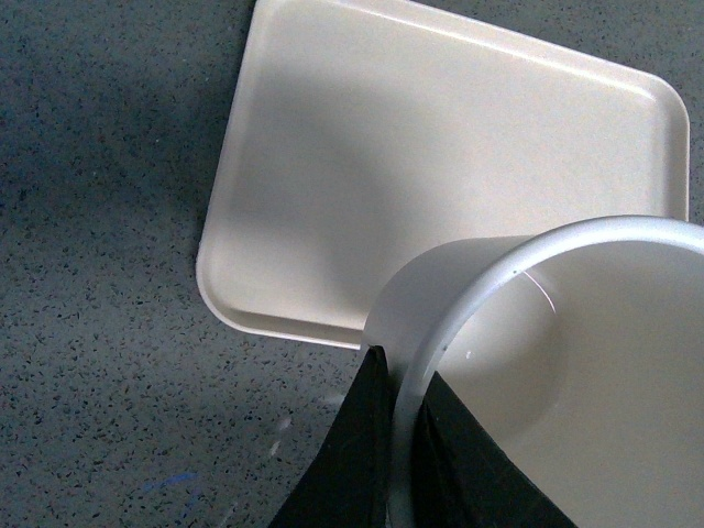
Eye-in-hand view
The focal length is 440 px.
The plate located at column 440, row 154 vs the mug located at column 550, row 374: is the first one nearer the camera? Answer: No.
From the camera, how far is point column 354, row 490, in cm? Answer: 6.1 cm.
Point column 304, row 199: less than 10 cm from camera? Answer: No.
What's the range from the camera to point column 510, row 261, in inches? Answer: 2.9 in.
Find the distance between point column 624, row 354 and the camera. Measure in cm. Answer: 14.4 cm.
